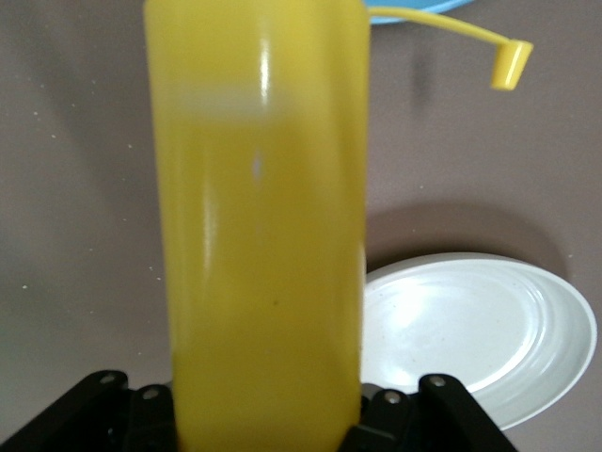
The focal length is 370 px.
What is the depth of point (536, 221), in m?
0.209
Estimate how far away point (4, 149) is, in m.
0.180
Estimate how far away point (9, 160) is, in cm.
18.4
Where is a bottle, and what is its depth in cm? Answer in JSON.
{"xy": [258, 216], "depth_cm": 7.2}
